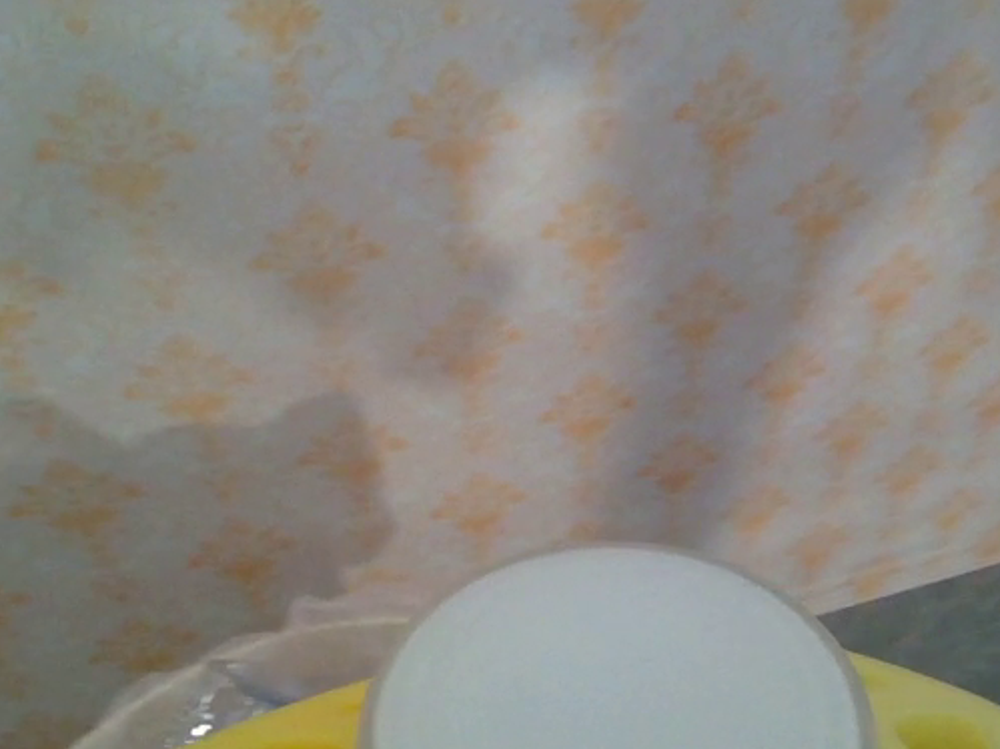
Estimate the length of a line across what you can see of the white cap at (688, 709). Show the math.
Real size ≈ 4.2 cm
Edge pixels: (365, 709), (866, 709)
Apparent size = 866 - 365 = 501 px
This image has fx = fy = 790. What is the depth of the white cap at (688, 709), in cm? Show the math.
Depth = focal length · real size / apparent size = 790 · 4.2 / 501 = 6.6 cm
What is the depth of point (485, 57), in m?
0.356
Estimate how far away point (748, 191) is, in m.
0.443
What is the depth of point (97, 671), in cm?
48.1
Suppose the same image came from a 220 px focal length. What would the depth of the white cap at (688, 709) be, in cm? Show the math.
Depth = focal length · real size / apparent size = 220 · 4.2 / 501 = 1.8 cm
